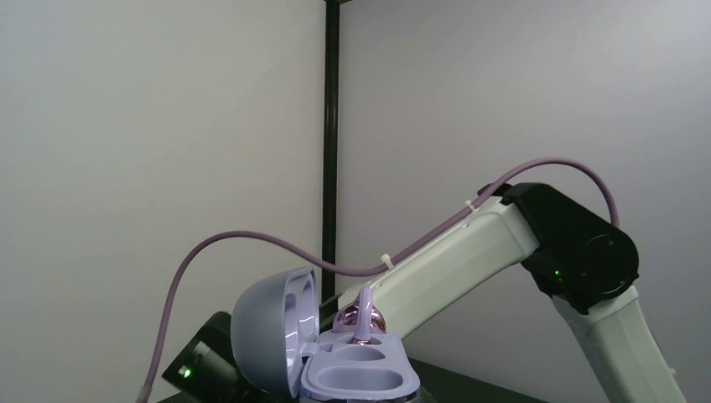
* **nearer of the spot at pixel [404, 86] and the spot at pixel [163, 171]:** the spot at pixel [163, 171]
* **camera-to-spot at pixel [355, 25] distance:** 37.5 inches
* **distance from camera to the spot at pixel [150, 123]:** 24.9 inches
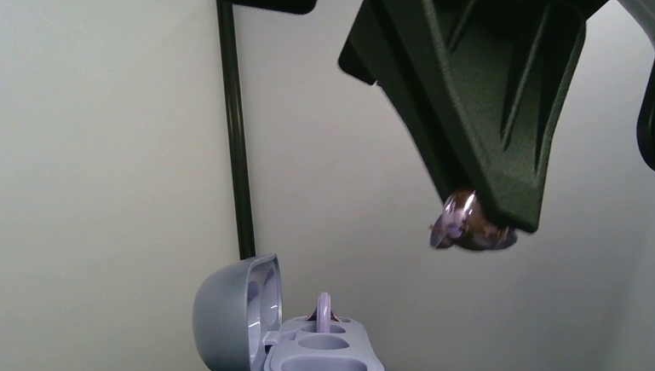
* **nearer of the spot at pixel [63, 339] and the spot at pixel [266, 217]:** the spot at pixel [63, 339]
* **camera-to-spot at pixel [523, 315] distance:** 24.1 inches
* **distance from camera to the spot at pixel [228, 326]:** 2.8 inches
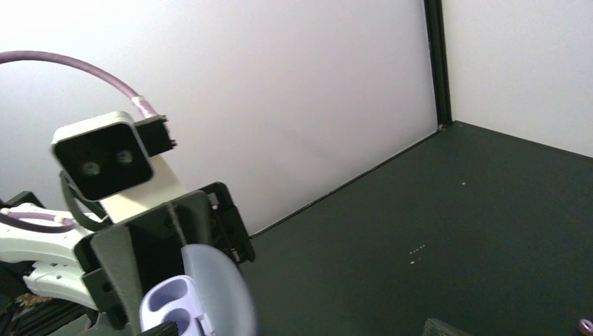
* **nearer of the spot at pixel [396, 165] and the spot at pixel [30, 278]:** the spot at pixel [30, 278]
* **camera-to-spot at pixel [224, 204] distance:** 8.5 inches
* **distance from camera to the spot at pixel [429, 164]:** 28.0 inches
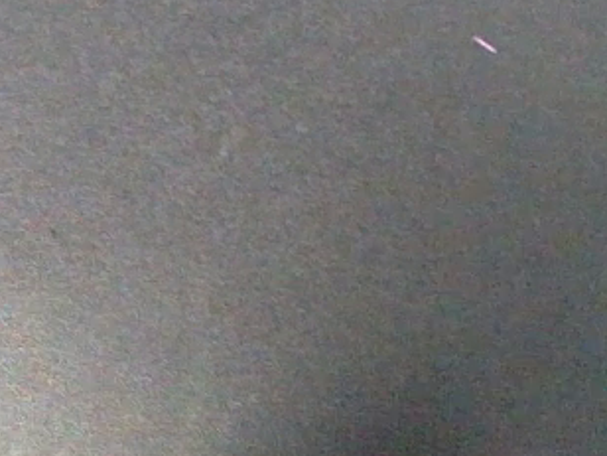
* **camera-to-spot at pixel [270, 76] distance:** 4.8 inches
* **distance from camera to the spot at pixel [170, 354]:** 4.7 inches
